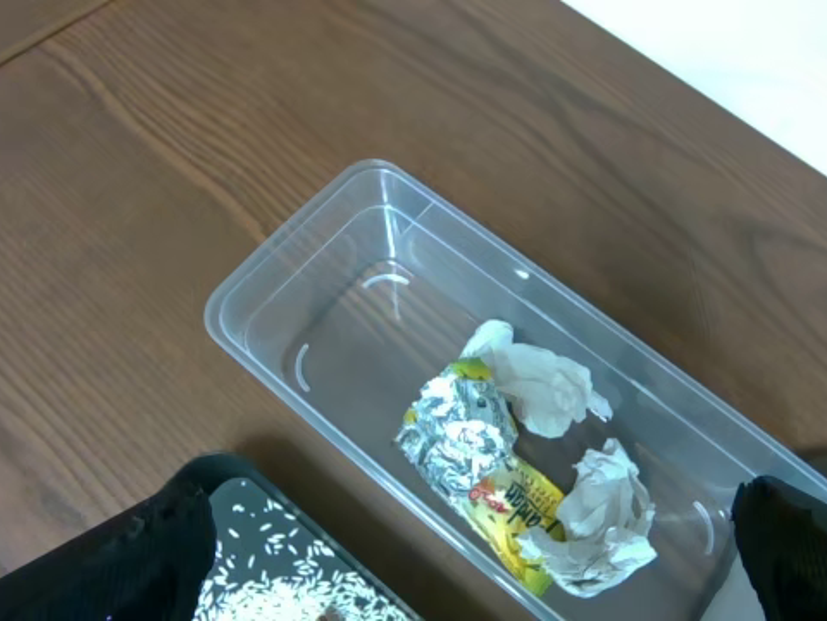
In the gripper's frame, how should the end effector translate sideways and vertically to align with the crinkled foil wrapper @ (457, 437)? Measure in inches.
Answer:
0.3 in left, 5.1 in down.
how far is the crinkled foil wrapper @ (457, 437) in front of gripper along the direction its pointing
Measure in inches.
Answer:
7.1 in forward.
